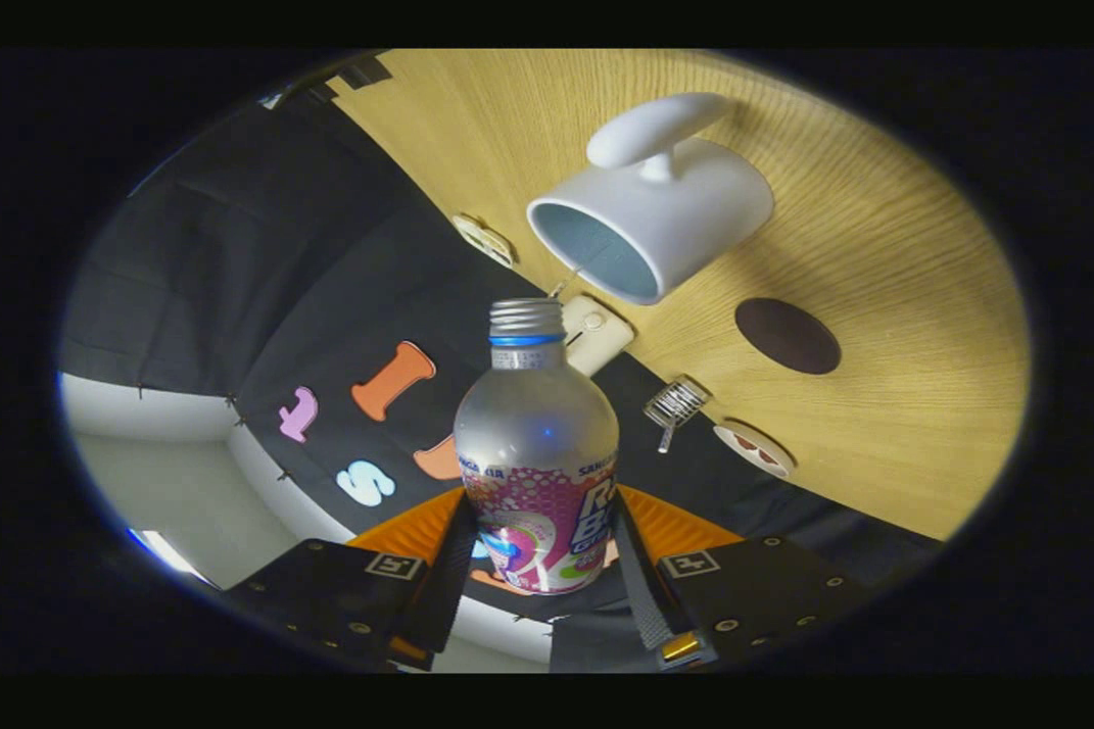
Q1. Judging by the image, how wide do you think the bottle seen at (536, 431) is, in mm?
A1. 56 mm

